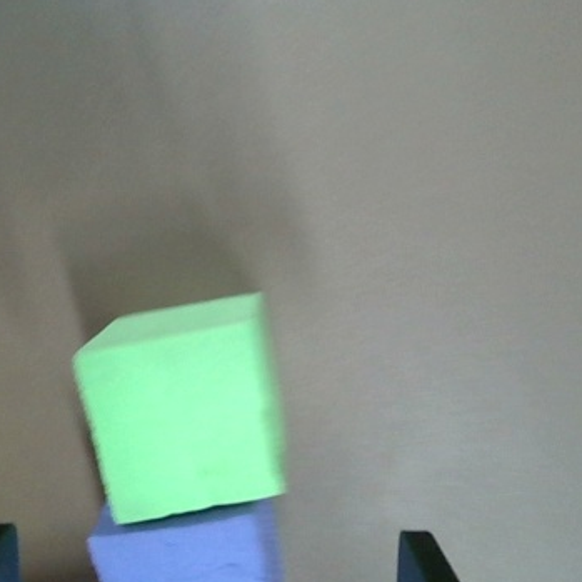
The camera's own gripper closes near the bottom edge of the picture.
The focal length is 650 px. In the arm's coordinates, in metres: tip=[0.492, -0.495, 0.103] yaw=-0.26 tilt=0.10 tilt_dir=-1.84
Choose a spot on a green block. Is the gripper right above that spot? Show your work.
Green block: pixel (182, 407)
Spot straight below the gripper: (218, 490)
Offset right in the picture ≈ -0.009 m
Offset up in the picture ≈ 0.028 m
Picture right, in the arm's axes = (cos(yaw), sin(yaw)) = (cos(-0.26), sin(-0.26)) = (0.966, -0.257)
Picture up, in the arm's axes = (-sin(yaw), cos(yaw)) = (0.257, 0.966)
Move = offset right × picture right + offset up × picture up = -0.009 × (0.966, -0.257) + 0.028 × (0.257, 0.966) = (-0.001, 0.029) m
Target = tip + move = (0.492, -0.495) + (-0.001, 0.029) = (0.491, -0.466) m
Length of the move = √((-0.001)² + 0.029²) = 0.029 m
Lined up (within 0.02 m)? 0.029 ≥ 0.02, so no
